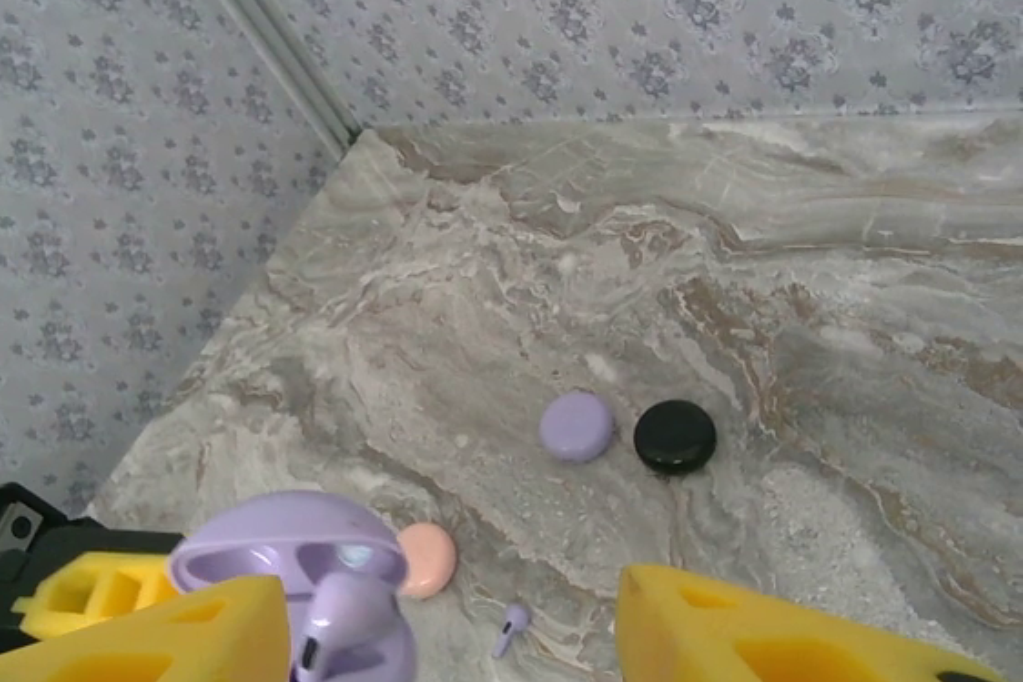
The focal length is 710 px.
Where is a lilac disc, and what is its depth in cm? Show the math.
Pixel: (576, 428)
Endpoints: (539, 426), (612, 426)
Size in the image = 612 - 539 = 73 px
Real size ≈ 4.8 cm
Distance = focal length × real size / size in the image = 710 × 4.8 / 73 = 46.7 cm
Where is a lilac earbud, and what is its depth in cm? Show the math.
Pixel: (354, 610)
Endpoints: (313, 596), (352, 649)
Size in the image = √((352 - 313)² + (649 - 596)²) = 66 px
Real size ≈ 1.2 cm
Distance = focal length × real size / size in the image = 710 × 1.2 / 66 = 12.9 cm
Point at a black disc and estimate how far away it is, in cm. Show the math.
Pixel: (672, 431)
Endpoints: (634, 437), (716, 437)
Size in the image = 716 - 634 = 82 px
Real size ≈ 4.8 cm
Distance = focal length × real size / size in the image = 710 × 4.8 / 82 = 41.6 cm
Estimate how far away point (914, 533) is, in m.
0.36
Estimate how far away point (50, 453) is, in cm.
71.7
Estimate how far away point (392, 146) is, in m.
0.82
